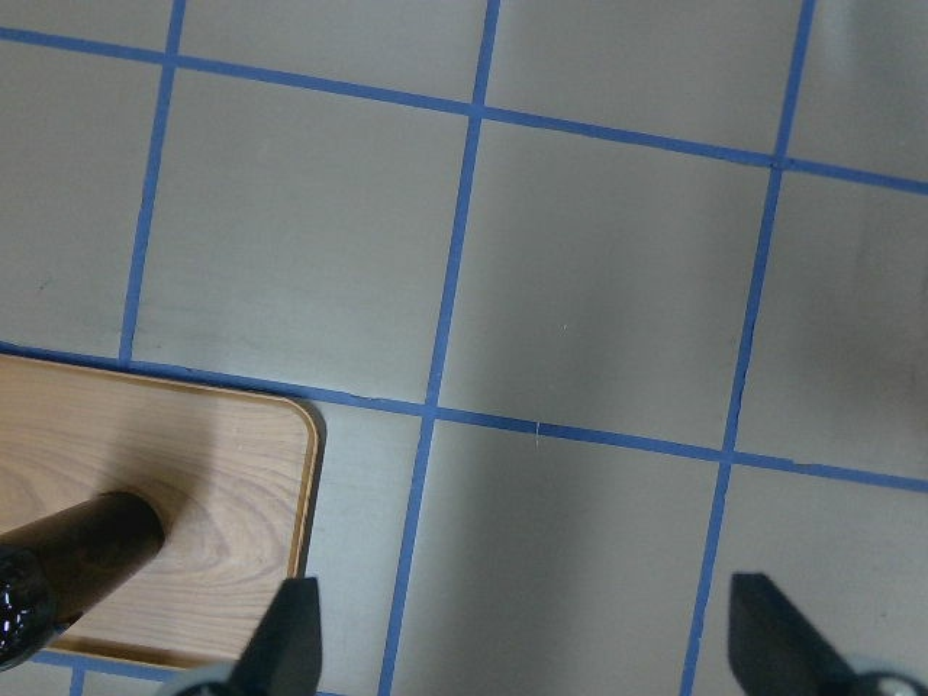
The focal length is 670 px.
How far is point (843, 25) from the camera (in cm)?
53.7
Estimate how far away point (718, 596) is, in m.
0.54
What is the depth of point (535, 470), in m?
0.54
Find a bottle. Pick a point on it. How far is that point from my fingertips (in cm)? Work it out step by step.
Where the fingertips would meet: pixel (519, 591), depth ~ 16.0 cm
Bottle: pixel (74, 558), depth ~ 41.4 cm
Forward = object depth - fingertip depth = 41.4 - 16.0 = 25.4 cm
Right of the fingertips ~ -25.7 cm
Down from the fingertips ~ 7.3 cm
Distance = sqrt(forward**2 + right**2 + down**2) = sqrt(25.4**2 + (-25.7)**2 + 7.3**2) = 36.9 cm
